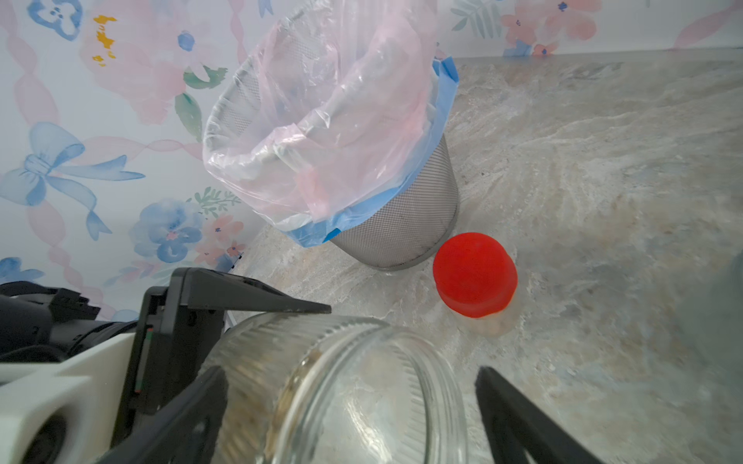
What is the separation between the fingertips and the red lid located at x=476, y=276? 0.173 m.
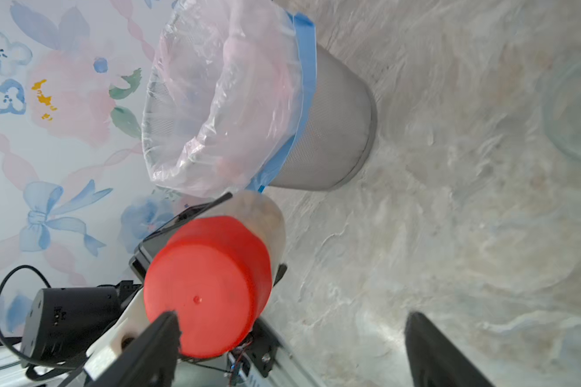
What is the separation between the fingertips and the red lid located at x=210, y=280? 0.075 m.
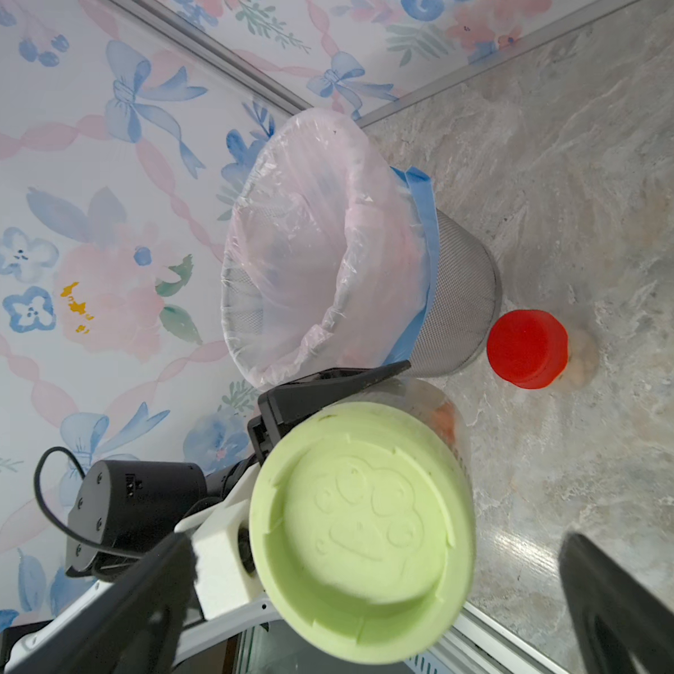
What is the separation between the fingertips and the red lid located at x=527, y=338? 0.292 m.
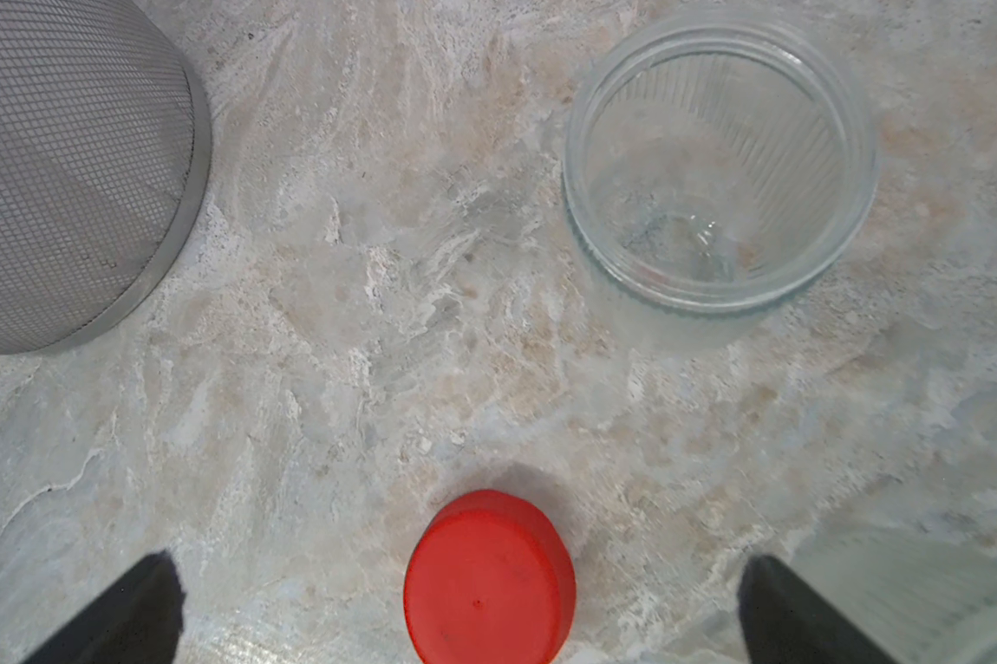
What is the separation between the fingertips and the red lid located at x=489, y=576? 0.158 m.
